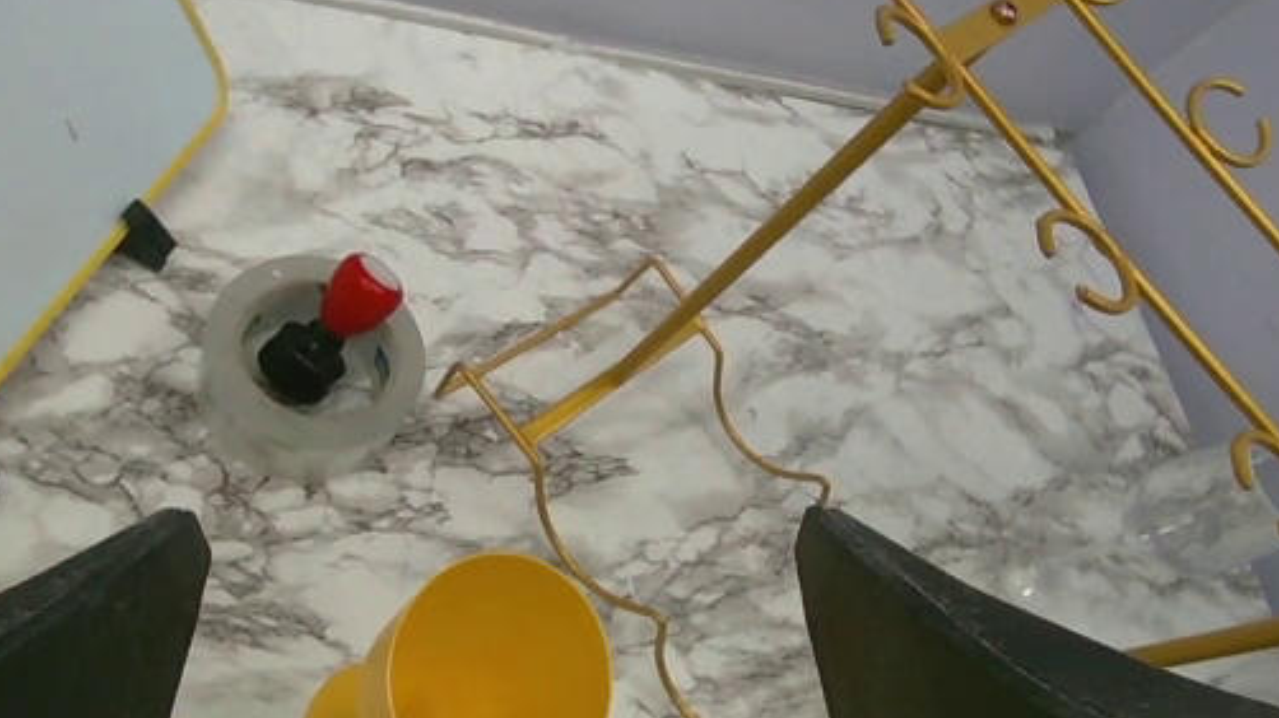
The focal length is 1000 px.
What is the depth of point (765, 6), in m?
0.751
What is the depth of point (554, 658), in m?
0.371
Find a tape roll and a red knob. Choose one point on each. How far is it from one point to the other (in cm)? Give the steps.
Tape roll: pixel (324, 441), depth ≈ 48.4 cm
Red knob: pixel (365, 291), depth ≈ 48.3 cm
Difference across the image ≈ 7.5 cm
Depth difference = 48.4 - 48.3 = 0.1 cm
Total distance = √(difference across the image² + depth difference²) = √(7.5² + 0.1²) = 7.5 cm
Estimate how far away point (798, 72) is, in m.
0.825
